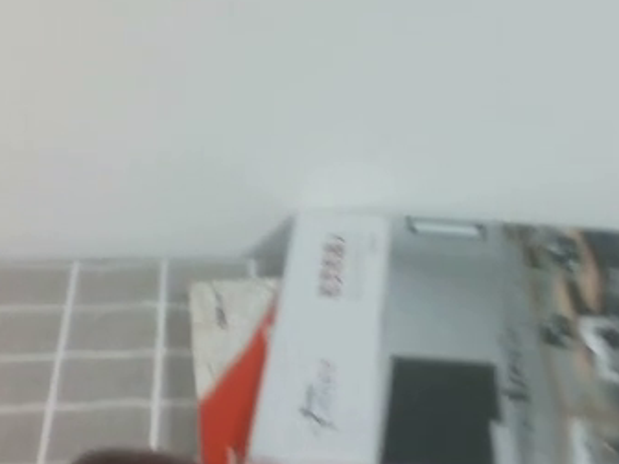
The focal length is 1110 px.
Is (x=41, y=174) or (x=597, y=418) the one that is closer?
(x=597, y=418)

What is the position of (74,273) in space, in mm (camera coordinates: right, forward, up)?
(-133, 638, -24)

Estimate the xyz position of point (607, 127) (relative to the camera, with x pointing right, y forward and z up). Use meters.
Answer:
(0.161, 0.602, 0.056)

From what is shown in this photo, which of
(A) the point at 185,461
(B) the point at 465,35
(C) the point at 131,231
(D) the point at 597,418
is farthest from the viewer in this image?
(C) the point at 131,231

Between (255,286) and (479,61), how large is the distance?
0.173m

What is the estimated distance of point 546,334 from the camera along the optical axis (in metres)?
0.556

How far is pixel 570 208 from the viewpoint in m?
0.635

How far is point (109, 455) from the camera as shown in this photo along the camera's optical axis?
43.6 cm

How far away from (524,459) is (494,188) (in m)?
0.190

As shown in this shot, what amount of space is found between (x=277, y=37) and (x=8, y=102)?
142mm

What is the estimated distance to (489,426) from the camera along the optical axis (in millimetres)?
499

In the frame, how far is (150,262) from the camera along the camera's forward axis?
64.7 cm

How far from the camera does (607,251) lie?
62.3 cm

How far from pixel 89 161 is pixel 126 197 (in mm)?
30

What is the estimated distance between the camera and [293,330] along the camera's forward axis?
55.8 cm

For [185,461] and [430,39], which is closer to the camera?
[185,461]

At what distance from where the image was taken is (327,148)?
604 mm

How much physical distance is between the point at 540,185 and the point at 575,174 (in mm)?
20

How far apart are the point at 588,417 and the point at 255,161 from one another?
0.737 ft

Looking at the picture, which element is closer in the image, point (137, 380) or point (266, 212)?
point (137, 380)

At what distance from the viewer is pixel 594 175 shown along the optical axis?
0.621 m

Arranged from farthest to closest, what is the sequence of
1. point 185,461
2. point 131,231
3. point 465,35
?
point 131,231
point 465,35
point 185,461

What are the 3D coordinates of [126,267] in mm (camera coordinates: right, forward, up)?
(-105, 642, -21)
